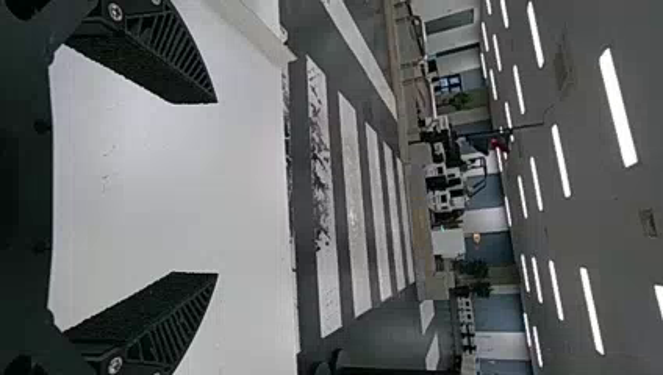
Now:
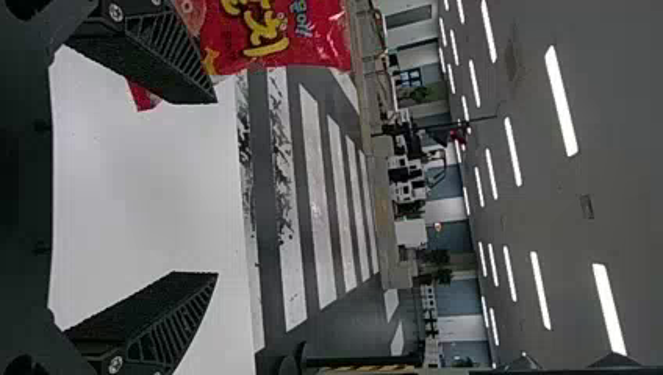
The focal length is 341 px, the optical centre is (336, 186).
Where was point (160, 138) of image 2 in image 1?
[216, 147]
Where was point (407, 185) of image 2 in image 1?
[445, 193]
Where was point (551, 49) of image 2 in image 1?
[606, 52]
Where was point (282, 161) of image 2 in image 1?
[320, 168]
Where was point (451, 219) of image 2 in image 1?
[491, 230]
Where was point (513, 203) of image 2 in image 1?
[560, 215]
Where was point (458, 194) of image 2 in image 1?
[499, 204]
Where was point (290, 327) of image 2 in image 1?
[325, 333]
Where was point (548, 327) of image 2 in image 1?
[600, 351]
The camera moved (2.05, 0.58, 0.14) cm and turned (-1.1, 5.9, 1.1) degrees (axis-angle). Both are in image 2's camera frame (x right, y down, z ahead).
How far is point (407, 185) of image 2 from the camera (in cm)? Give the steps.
In image 1: (445, 193)
Lens distortion: small
Corrected for the turn = (445, 193) rotated by (1.1, -5.9, -1.1) degrees = (407, 185)
Shift in x = 407 - 407 = 0 px, too small to triangulate
Depth ≈ 920.5 cm
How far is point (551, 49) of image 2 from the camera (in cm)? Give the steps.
In image 1: (606, 52)
Lens distortion: small
Corrected for the turn = (606, 52) rotated by (1.1, -5.9, -1.1) degrees = (552, 50)
Shift in x = 552 - 551 = 1 px, too small to triangulate
Depth ≈ 380.3 cm
